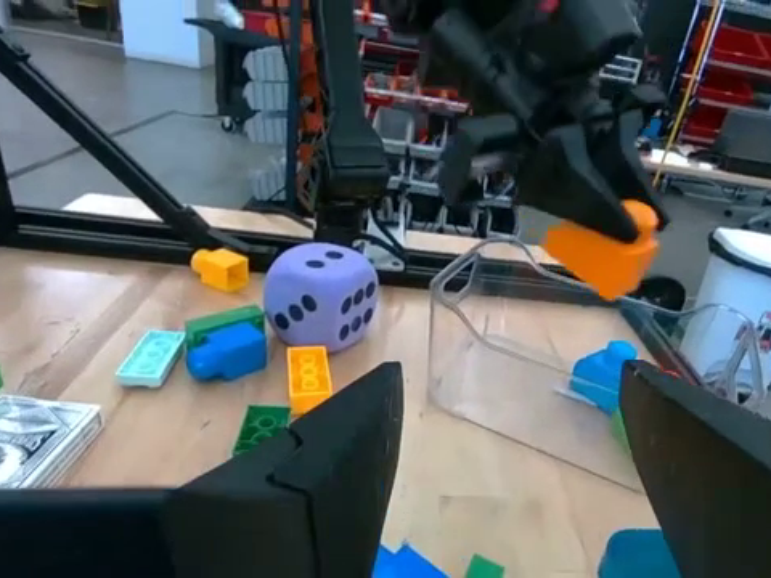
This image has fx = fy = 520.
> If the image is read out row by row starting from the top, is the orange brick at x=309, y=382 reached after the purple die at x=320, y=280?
yes
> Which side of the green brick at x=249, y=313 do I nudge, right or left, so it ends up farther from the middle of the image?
right
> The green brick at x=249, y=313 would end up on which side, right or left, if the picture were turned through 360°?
left
